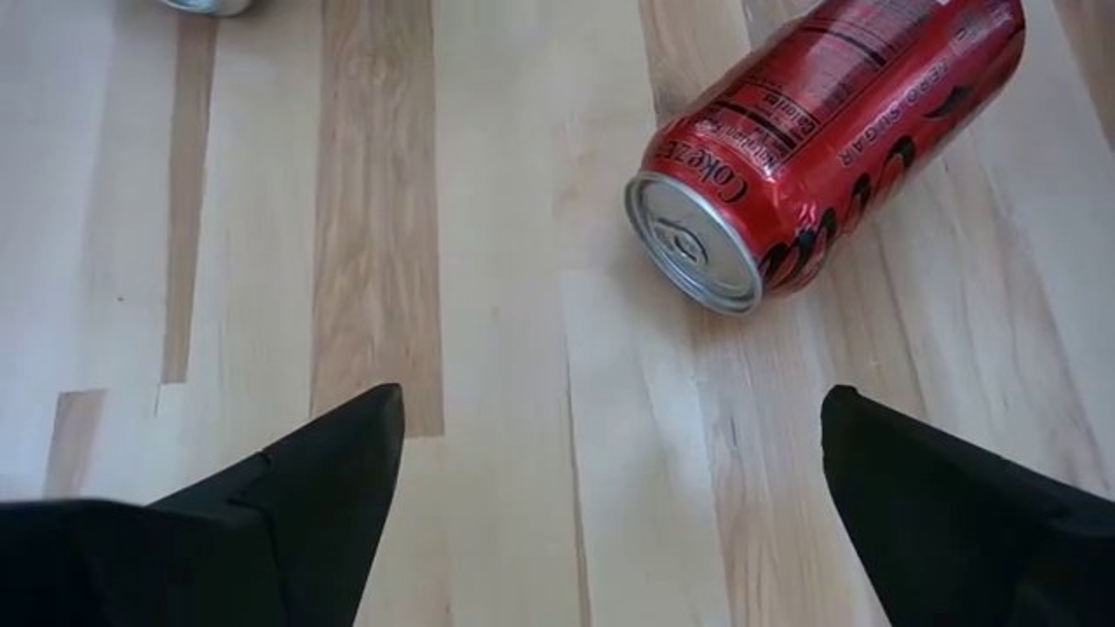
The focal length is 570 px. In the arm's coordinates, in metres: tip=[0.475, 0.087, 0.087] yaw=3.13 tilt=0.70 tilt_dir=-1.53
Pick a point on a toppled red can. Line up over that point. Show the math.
Toppled red can: pixel (819, 148)
Spot straight below the gripper: (605, 454)
Offset right in the image ≈ 0.056 m
Offset up in the image ≈ 0.073 m
Image right, in the arm's axes = (cos(yaw), sin(yaw)) = (cos(3.13), sin(3.13)) = (-1.000, 0.012)
Image up, in the arm's axes = (-sin(yaw), cos(yaw)) = (-0.012, -1.000)
Move = offset right × image right + offset up × image up = 0.056 × (-1.000, 0.012) + 0.073 × (-0.012, -1.000) = (-0.057, -0.072) m
New position = tip + move = (0.475, 0.087) + (-0.057, -0.072) = (0.418, 0.015) m
Length of the move = √((-0.057)² + (-0.072)²) = 0.092 m
Lined up already (within 0.02 m)? 0.092 ≥ 0.02, so no
